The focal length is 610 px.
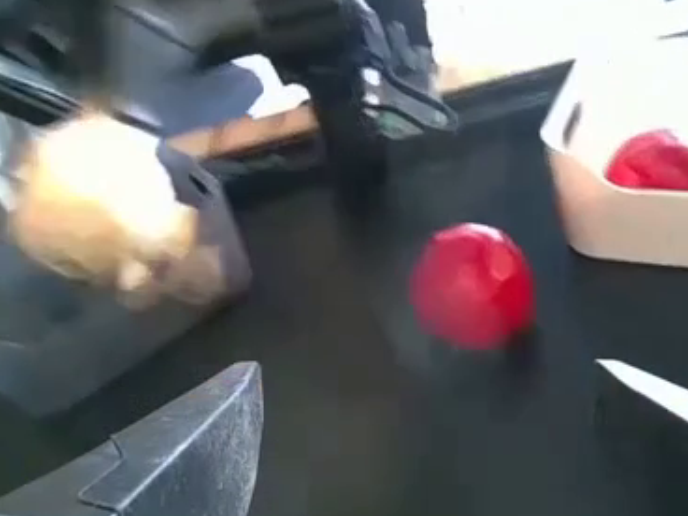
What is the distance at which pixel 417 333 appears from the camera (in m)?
0.376

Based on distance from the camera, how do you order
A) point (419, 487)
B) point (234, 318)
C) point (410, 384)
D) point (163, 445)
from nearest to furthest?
point (163, 445) → point (419, 487) → point (410, 384) → point (234, 318)

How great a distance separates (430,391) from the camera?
0.337 metres

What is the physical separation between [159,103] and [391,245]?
0.884 ft

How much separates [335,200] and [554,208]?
0.187 metres

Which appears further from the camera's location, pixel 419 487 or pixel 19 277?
pixel 19 277

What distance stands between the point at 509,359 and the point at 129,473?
298mm

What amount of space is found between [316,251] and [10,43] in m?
0.260

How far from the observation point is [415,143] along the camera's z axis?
0.545 m

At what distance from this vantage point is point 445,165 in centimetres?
52.3

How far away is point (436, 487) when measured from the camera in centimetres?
29.1

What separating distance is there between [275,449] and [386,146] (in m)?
0.306

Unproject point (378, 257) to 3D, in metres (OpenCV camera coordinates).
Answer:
(0.026, 0.000, 0.449)

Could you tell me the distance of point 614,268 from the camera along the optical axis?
0.367 meters

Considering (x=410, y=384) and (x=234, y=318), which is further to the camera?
(x=234, y=318)

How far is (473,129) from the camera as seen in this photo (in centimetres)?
54.9

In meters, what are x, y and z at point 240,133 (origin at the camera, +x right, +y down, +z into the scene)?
(-0.112, -0.135, 0.675)

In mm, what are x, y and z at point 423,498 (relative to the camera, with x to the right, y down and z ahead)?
(39, 117, 288)

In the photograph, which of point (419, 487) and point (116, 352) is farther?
point (116, 352)

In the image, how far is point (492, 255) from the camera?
0.319m

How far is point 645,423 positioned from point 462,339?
0.813ft

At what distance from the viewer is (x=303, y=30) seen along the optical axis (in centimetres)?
46.9

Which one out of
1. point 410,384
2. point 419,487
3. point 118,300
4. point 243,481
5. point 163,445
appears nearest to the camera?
point 163,445
